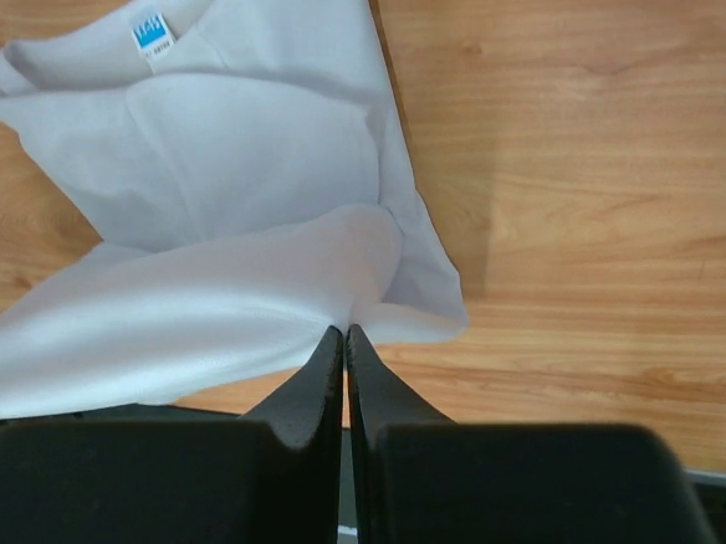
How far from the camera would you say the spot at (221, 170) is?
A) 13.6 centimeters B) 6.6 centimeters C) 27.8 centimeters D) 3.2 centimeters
C)
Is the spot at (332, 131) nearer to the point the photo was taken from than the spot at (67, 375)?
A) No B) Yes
A)
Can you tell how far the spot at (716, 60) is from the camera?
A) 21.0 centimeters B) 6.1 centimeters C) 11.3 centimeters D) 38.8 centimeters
A)
